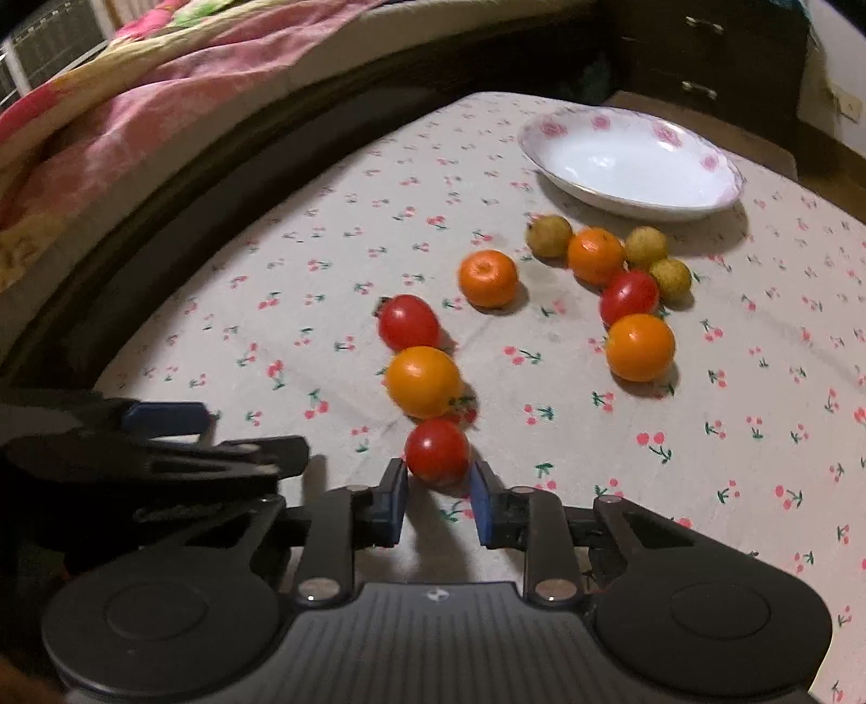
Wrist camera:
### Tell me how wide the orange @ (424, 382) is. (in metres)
about 0.036 m

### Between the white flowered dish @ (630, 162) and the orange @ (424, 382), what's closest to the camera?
the orange

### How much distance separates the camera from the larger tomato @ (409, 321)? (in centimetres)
about 19.8 cm

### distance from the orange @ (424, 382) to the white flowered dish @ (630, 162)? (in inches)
about 11.1 in

